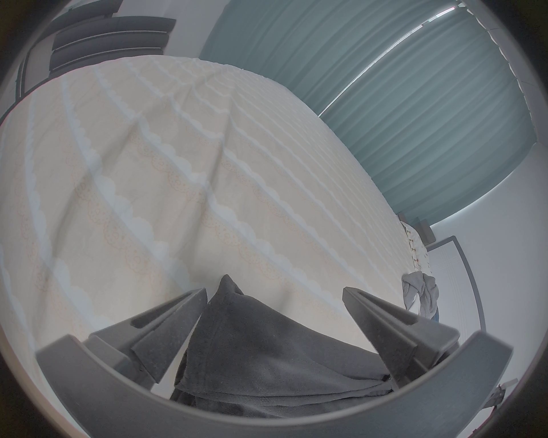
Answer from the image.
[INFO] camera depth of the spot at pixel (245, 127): 257 millimeters
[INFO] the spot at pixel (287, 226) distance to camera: 202 millimeters
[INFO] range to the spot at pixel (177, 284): 98 millimeters
